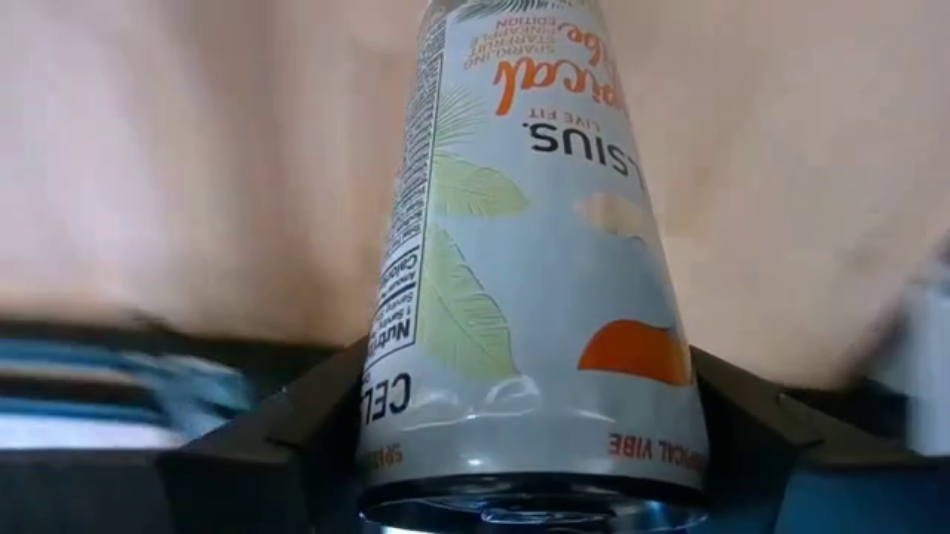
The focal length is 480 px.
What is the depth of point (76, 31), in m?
0.20
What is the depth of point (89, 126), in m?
0.22
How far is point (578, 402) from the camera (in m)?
0.06
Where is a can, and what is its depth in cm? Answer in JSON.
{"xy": [532, 427], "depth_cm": 6.2}
